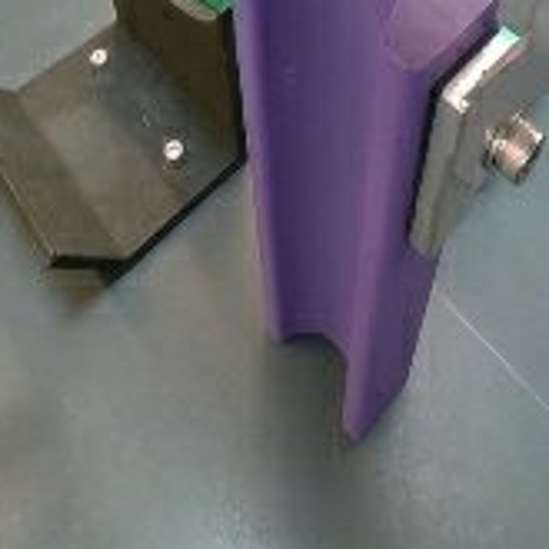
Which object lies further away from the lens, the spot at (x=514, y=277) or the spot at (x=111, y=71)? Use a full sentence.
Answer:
From the camera's viewpoint, the farther of the spot at (x=514, y=277) and the spot at (x=111, y=71) is the spot at (x=111, y=71).
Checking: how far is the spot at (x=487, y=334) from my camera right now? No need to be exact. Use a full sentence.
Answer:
The spot at (x=487, y=334) has a depth from the camera of 24 centimetres.
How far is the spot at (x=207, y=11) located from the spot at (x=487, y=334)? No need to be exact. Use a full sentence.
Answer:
The distance of the spot at (x=207, y=11) from the spot at (x=487, y=334) is about 17 centimetres.
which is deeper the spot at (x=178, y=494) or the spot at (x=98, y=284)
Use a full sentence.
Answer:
Seen from the camera, of the spot at (x=178, y=494) and the spot at (x=98, y=284) the further one is the spot at (x=98, y=284).
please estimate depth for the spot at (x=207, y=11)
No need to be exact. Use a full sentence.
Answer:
The depth of the spot at (x=207, y=11) is 24 centimetres.
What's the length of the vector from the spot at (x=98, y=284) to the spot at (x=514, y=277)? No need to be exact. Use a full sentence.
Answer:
The estimated distance from the spot at (x=514, y=277) to the spot at (x=98, y=284) is 20 centimetres.
